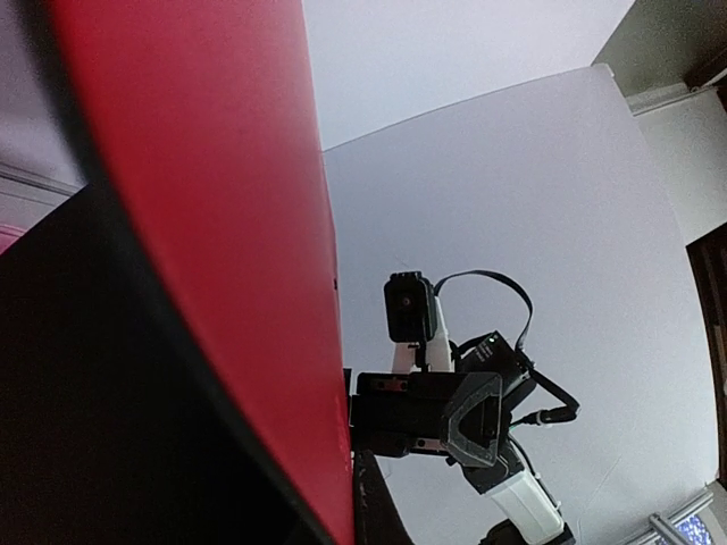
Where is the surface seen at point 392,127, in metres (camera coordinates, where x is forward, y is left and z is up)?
(0.700, -0.073, 0.261)

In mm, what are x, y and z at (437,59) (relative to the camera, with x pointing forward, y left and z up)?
(516, -126, 309)

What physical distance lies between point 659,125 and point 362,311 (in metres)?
1.350

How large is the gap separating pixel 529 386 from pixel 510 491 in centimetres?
12.5

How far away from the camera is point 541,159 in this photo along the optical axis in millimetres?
661

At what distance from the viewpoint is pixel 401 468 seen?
0.664 meters

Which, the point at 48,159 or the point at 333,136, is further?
the point at 333,136

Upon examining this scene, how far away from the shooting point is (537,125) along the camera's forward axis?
26.19 inches

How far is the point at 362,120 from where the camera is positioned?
64.4cm

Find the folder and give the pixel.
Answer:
(216,227)

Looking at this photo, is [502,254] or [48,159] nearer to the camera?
[48,159]

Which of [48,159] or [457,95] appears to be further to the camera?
[457,95]

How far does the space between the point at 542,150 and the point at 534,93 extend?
0.408 ft

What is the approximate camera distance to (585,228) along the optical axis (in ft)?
2.110

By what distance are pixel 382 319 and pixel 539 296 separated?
0.955 feet

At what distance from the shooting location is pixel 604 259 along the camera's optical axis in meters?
0.634

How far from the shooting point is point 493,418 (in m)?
0.244

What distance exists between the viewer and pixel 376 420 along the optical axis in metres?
0.298
